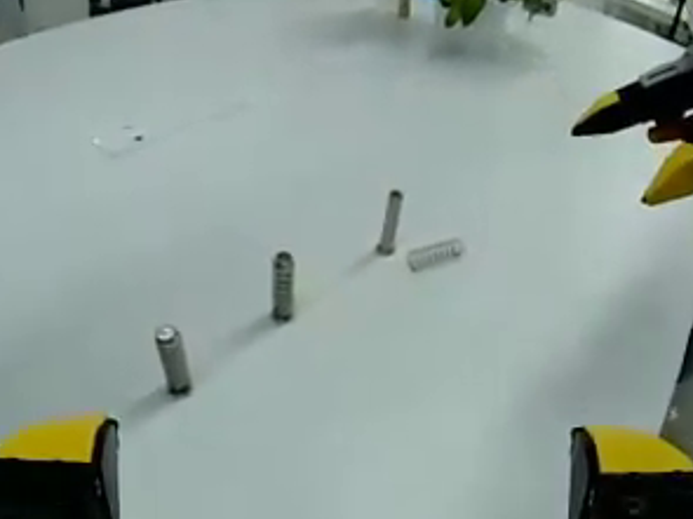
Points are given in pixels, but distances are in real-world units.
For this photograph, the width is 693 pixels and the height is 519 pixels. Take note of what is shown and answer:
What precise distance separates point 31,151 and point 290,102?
0.34 meters

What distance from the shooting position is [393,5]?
1.00 meters

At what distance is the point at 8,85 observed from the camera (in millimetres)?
623

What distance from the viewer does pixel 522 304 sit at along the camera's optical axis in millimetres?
389

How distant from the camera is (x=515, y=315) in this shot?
37.9 cm

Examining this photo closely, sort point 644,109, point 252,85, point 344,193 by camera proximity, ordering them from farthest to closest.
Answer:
point 252,85
point 344,193
point 644,109

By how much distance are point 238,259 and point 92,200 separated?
0.17 m

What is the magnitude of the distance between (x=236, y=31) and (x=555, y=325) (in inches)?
30.74

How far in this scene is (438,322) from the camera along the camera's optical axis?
0.37 metres

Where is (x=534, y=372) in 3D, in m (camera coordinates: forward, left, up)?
(0.338, -0.135, -0.084)

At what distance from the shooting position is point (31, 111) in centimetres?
56.2

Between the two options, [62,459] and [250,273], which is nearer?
[62,459]

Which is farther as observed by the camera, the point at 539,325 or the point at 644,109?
the point at 539,325

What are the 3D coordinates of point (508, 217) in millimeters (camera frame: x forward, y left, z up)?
(478, -162, 40)

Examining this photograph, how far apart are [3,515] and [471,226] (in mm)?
444

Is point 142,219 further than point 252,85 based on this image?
No

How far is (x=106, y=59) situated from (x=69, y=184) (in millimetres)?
381

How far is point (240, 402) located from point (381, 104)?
0.47 m

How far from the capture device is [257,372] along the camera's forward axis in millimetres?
320

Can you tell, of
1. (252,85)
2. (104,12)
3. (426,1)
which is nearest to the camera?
(252,85)

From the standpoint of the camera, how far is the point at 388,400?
1.026 feet

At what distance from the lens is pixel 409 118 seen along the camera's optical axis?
0.62 m

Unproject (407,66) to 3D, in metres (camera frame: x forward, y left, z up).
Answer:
(0.777, -0.101, 0.318)
